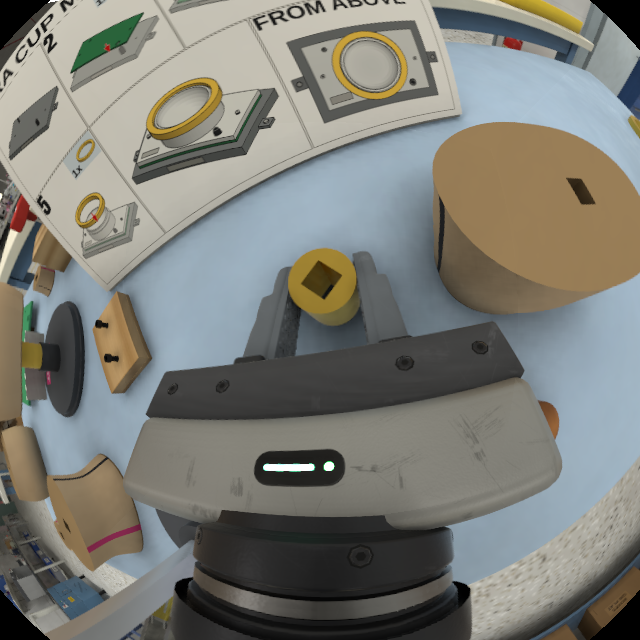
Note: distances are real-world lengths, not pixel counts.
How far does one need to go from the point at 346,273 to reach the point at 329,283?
4.0 cm

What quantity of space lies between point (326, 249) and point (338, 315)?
34 millimetres

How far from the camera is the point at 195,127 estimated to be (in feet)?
0.454

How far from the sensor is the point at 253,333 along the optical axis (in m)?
0.104

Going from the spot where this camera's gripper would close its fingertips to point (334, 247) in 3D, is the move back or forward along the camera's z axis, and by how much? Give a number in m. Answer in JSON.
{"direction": "forward", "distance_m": 0.019}

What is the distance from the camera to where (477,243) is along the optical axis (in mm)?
68

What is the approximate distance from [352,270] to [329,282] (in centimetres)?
4.0

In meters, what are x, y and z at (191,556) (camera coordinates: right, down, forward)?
(-0.078, 0.144, 0.090)

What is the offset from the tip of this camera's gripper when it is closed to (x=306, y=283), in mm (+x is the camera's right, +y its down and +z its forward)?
(-11, 9, -21)

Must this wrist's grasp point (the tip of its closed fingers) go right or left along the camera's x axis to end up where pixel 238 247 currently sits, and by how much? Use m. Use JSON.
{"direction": "left", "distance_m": 0.068}

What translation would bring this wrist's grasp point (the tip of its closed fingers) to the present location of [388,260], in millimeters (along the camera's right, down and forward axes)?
(41, -11, 10)

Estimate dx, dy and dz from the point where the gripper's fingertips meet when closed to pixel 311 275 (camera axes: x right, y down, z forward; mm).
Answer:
(-8, 5, -22)

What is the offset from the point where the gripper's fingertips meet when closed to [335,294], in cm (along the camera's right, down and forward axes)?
(0.3, 1.6, -3.1)

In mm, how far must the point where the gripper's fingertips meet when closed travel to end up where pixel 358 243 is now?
36

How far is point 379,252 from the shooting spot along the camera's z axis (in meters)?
0.162

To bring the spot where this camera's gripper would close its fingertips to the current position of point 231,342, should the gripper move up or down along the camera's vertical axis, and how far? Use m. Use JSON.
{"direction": "down", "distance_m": 0.044}

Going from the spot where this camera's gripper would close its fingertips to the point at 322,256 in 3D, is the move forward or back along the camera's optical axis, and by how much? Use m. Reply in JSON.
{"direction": "back", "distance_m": 0.027}

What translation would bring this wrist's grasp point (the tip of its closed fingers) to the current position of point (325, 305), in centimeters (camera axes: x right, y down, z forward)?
(-0.1, 2.1, -3.1)

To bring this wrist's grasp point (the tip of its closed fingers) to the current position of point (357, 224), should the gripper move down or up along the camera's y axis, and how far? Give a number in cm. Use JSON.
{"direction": "up", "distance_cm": 3.9}

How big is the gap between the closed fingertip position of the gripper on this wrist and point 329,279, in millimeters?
4
